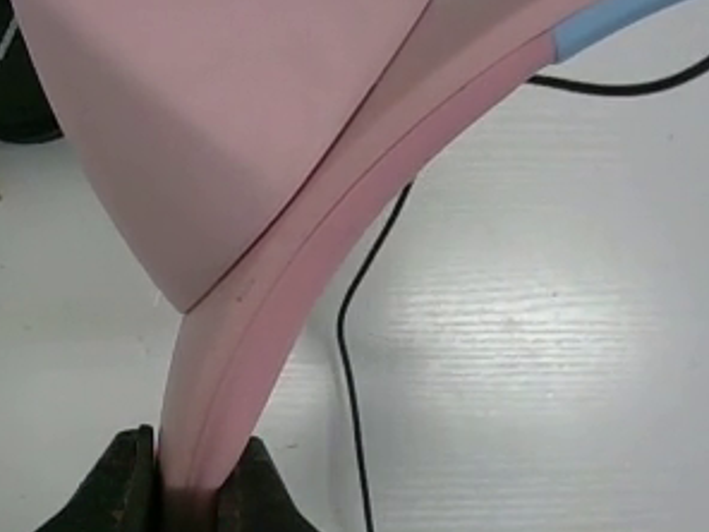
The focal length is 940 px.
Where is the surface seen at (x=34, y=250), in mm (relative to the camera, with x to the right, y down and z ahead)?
(-115, -6, 327)

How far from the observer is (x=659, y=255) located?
402 millimetres

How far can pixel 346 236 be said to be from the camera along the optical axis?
108 mm

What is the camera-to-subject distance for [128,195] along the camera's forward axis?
0.374 ft

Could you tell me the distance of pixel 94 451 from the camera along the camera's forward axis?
329mm

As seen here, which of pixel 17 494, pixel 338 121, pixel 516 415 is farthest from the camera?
pixel 516 415

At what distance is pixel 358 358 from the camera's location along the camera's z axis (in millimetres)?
361

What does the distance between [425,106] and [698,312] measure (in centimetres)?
33.3

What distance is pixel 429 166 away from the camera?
374mm

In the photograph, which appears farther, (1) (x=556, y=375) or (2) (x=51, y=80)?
(1) (x=556, y=375)

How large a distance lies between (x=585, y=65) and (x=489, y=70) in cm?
30.9

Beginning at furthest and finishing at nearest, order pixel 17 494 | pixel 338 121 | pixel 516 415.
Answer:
pixel 516 415
pixel 17 494
pixel 338 121

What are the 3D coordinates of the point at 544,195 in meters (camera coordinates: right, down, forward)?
(0.074, -0.027, 0.388)

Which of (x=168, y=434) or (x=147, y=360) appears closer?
(x=168, y=434)

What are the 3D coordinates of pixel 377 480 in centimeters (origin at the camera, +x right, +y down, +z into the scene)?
(0.8, 8.3, 36.1)

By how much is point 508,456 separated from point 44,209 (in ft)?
0.665

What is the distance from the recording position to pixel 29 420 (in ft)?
1.060

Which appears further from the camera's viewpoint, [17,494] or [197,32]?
[17,494]

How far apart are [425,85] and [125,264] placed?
0.251m

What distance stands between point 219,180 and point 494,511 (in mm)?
297

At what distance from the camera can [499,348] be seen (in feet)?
1.242

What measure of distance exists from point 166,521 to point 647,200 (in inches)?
12.69

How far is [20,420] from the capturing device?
0.322m
